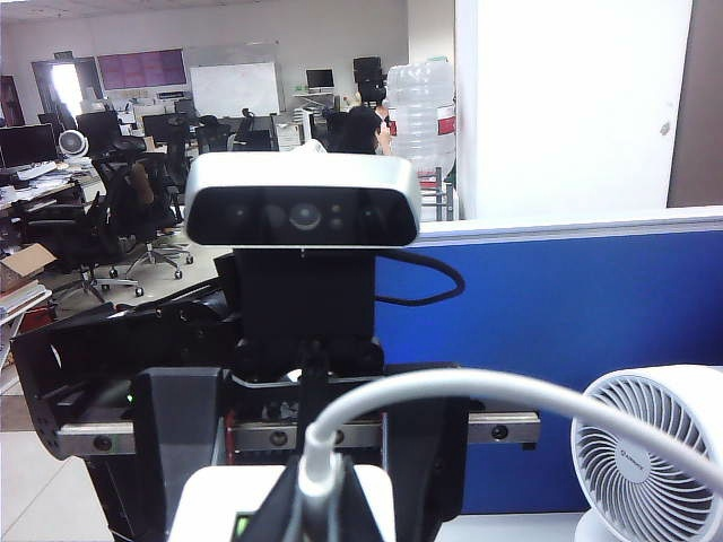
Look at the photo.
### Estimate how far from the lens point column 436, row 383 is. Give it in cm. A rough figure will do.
10 centimeters

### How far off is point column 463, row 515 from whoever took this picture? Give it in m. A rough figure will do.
0.77 meters

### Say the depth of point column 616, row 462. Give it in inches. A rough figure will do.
23 inches

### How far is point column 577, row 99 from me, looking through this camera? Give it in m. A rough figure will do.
1.52 meters

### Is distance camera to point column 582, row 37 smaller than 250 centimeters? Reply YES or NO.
YES

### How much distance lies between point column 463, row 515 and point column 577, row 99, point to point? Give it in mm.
1238 millimeters

